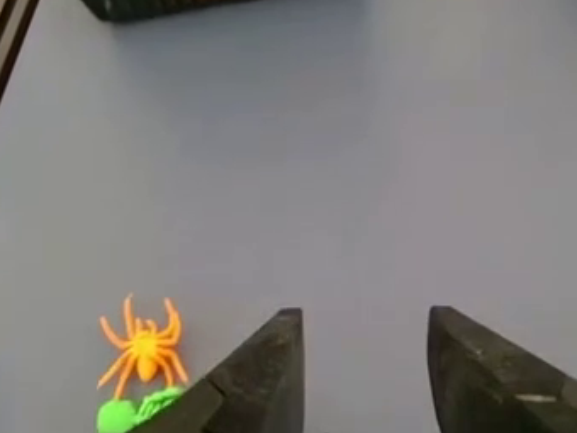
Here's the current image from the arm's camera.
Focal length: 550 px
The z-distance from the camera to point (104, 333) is 19 cm.
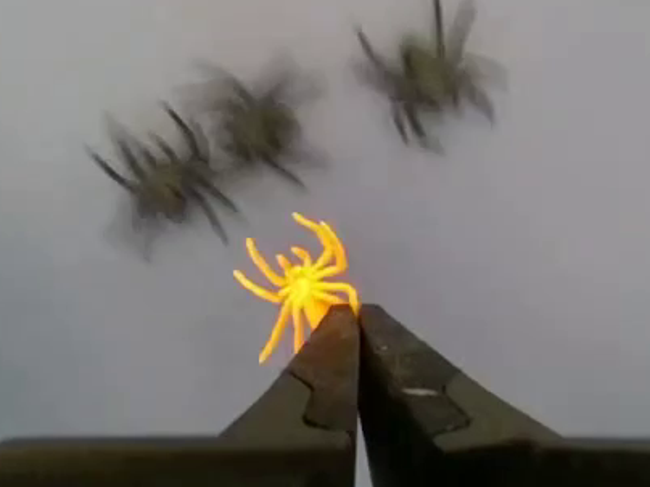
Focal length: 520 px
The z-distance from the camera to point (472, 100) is 12 cm.
